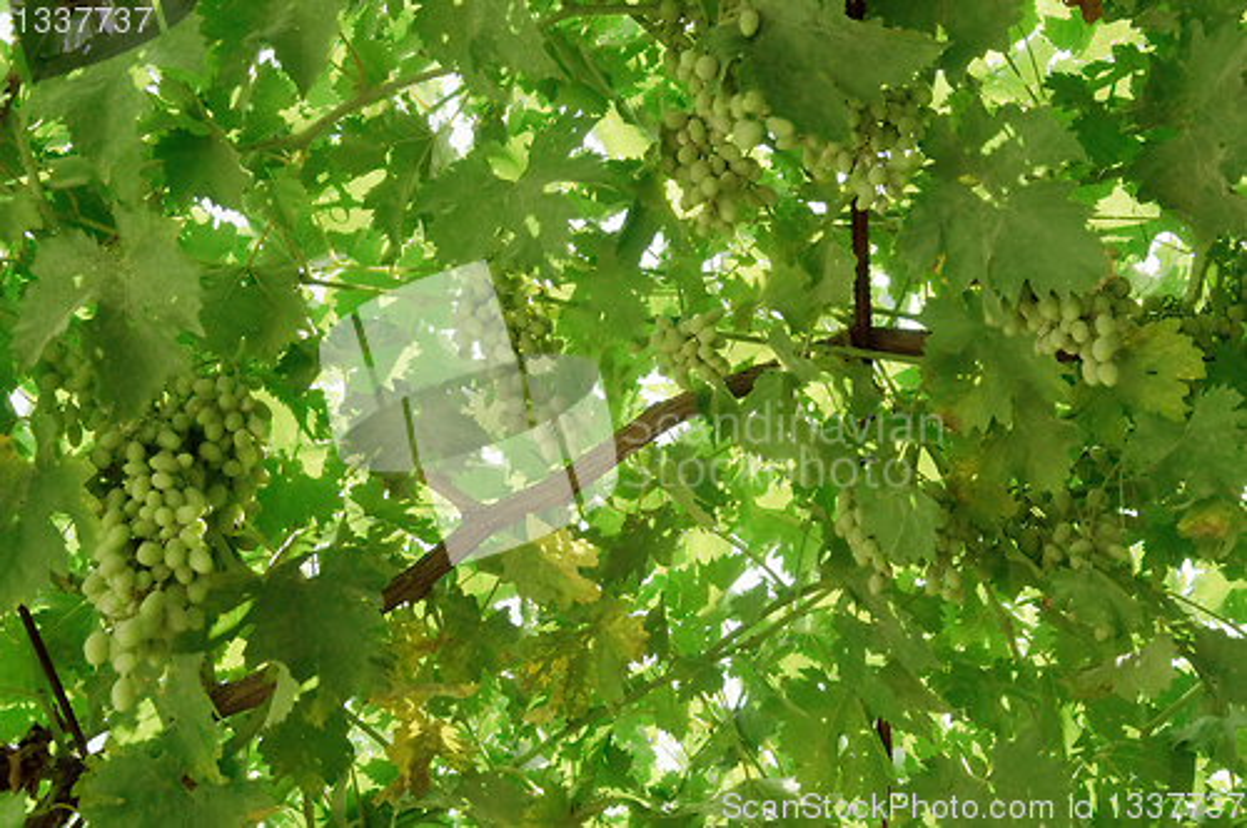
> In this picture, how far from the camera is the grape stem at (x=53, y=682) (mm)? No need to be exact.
1045 mm
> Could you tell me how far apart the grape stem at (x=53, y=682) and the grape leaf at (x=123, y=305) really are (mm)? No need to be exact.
308 mm
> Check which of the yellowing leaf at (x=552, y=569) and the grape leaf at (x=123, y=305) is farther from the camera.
the yellowing leaf
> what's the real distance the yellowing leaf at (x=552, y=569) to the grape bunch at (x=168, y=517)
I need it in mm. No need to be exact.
331 mm
